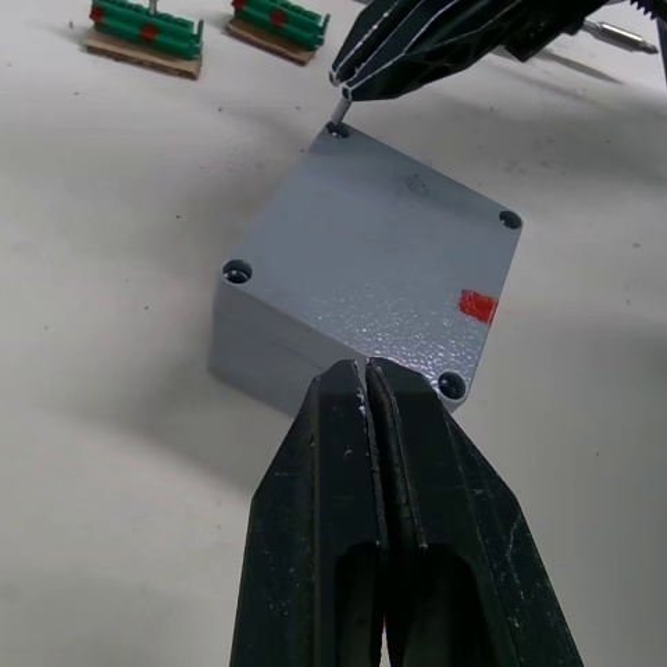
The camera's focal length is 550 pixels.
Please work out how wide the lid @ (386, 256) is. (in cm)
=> I'd estimate 7.0 centimetres.
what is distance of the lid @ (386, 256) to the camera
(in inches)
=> Maybe 6.1 inches.
